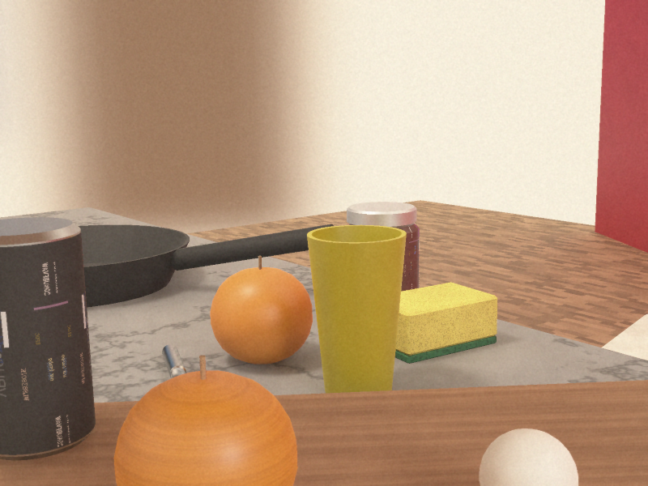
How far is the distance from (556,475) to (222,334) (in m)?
0.317

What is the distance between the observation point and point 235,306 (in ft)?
1.990

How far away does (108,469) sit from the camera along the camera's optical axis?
434 mm

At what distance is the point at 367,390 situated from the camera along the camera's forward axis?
557mm

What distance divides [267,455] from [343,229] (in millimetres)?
271

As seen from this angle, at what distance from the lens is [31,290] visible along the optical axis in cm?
42.8

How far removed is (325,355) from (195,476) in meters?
0.244

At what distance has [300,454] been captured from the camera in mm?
447

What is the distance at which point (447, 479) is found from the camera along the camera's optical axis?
416 millimetres

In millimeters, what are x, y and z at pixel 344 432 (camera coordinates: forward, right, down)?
(474, 12, 107)

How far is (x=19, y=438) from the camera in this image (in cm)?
43.9

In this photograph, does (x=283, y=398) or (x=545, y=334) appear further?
(x=545, y=334)

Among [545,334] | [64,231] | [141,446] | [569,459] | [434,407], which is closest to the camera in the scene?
[141,446]

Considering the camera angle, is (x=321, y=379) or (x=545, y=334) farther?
(x=545, y=334)

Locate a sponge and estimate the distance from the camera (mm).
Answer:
[444, 321], 643 mm

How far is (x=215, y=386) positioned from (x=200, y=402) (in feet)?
0.041

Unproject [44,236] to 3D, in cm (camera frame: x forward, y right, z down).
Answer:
(42.9, -14.4, -0.3)

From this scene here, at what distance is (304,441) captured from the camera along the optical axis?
462mm

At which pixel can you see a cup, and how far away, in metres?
(357, 304), 0.539 metres
